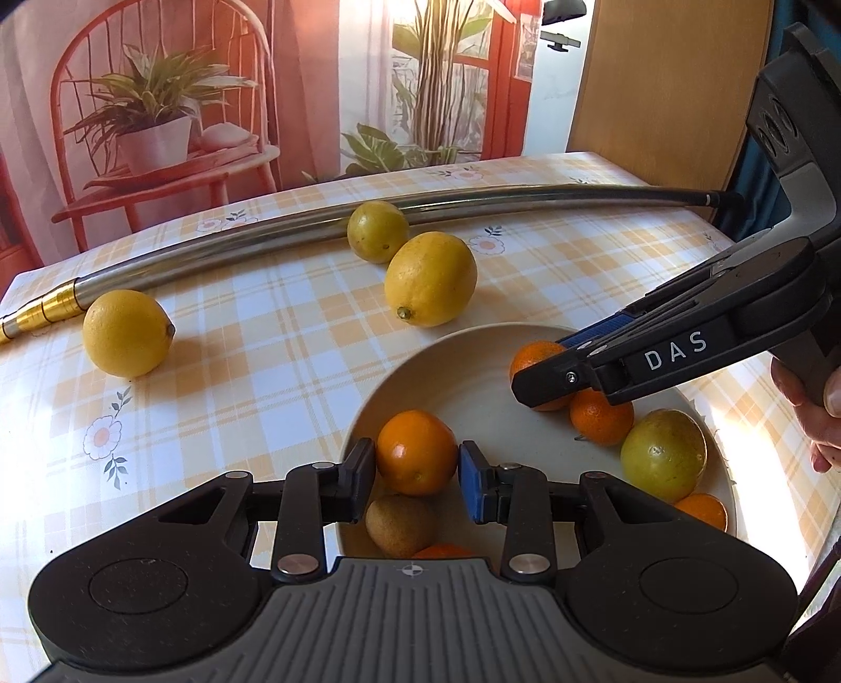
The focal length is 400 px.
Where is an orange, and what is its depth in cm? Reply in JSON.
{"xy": [416, 446], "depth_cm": 14.1}
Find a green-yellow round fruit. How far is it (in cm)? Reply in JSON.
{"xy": [126, 330], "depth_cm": 18.2}
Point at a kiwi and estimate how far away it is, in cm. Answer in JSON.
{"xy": [398, 523], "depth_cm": 14.1}
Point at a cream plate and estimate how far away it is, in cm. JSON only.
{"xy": [457, 378], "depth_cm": 20.9}
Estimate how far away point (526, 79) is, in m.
0.628
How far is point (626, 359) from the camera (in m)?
0.112
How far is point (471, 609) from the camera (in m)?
0.050
